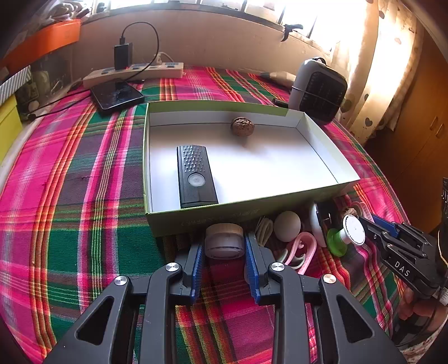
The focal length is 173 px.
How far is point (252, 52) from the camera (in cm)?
43.8
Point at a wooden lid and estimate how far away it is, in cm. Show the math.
Position in the image: (224, 228)
Edge pixels: (206, 230), (242, 229)
Apparent span = √((242 − 206)² + (230 − 229)²) = 36 px
True span ≈ 2.5 cm
Depth = focal length × true span / apparent span = 173 × 2.5 / 36 = 12.0 cm
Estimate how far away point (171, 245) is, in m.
0.119
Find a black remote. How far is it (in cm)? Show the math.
Position in the image: (195, 175)
Edge pixels: (178, 177), (211, 173)
Apparent span = √((211 − 178)² + (177 − 173)²) = 33 px
True span ≈ 2.6 cm
Depth = focal length × true span / apparent span = 173 × 2.6 / 33 = 13.6 cm
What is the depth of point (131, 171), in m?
0.149
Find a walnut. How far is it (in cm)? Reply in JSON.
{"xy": [242, 126], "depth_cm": 19.6}
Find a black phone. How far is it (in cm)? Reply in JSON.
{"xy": [118, 95], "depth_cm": 22.1}
